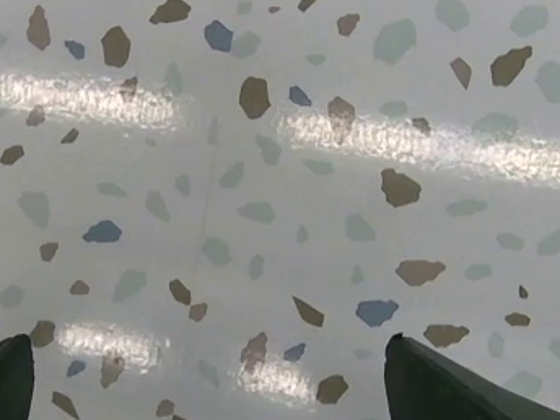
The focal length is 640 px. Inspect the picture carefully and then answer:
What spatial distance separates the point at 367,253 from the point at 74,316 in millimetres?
145

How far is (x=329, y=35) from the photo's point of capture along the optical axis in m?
0.299

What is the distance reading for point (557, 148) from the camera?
11.46 inches

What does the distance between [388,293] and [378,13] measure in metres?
0.124

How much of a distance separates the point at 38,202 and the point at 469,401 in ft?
0.843

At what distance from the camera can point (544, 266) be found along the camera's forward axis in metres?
0.291

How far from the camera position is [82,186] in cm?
30.7

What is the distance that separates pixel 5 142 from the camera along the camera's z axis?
31.0cm

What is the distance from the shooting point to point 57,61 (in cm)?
30.9

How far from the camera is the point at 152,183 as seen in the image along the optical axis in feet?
0.999

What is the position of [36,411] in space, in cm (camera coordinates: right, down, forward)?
(-12.4, 10.2, 30.8)

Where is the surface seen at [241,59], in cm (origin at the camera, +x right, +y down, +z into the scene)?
(-1.8, -6.8, 30.2)

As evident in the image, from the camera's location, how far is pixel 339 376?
0.973 feet

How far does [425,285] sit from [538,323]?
5.1 centimetres

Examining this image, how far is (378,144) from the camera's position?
0.297 meters

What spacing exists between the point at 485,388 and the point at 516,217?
7.62 inches

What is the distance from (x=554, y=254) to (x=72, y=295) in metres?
0.223

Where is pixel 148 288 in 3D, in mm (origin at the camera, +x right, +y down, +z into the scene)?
(-64, 38, 304)
